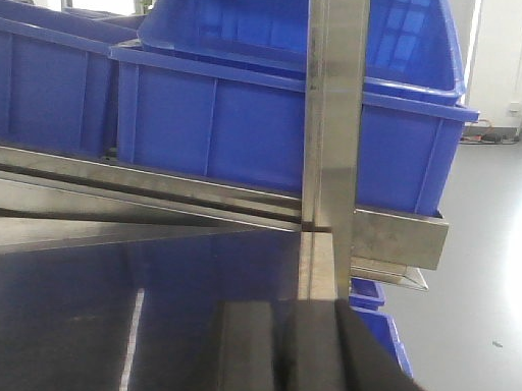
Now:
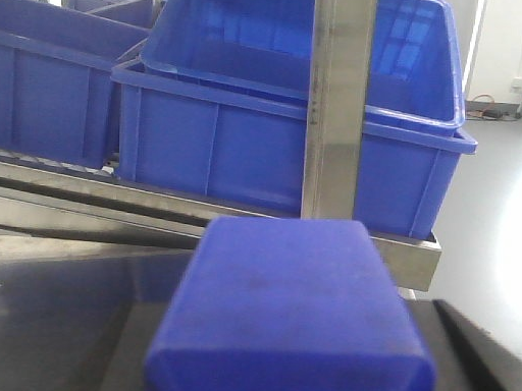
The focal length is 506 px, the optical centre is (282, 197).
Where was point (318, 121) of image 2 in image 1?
[317, 83]
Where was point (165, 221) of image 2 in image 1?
[164, 201]
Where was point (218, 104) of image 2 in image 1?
[217, 79]
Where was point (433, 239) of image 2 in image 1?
[440, 216]
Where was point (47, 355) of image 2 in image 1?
[40, 315]
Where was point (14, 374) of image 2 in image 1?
[5, 330]
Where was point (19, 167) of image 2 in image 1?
[16, 150]
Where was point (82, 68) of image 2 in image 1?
[79, 53]
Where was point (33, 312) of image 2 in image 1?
[26, 279]
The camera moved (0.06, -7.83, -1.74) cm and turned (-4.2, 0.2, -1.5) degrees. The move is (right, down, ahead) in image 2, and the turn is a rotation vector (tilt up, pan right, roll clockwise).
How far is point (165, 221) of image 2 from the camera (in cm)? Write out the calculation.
Same point in image 1: (164, 201)
Lens distortion: small
Corrected for the turn = (164, 201) rotated by (4.2, -0.2, 1.5) degrees = (162, 161)
Parallax in y = 161 - 221 = -60 px
Pixels from centre = 161 - 197 = -36 px
Depth = (focal length * move down - pixels from centre * move ahead) / parallax = (506 * (-7.83) - (-36) * (-1.74)) / (-60) = (-3961.98 - 62.64) / (-60) = -4024.62 / (-60) = 67.1 cm
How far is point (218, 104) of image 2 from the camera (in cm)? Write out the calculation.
Same point in image 1: (217, 79)
Lens distortion: small
Corrected for the turn = (217, 79) rotated by (4.2, -0.2, 1.5) degrees = (218, 37)
Parallax in y = 37 - 104 = -67 px
Pixels from centre = 37 - 197 = -160 px
Depth = (focal length * move down - pixels from centre * move ahead) / parallax = (506 * (-7.83) - (-160) * (-1.74)) / (-67) = (-3961.98 - 278.4) / (-67) = -4240.38 / (-67) = 63.3 cm
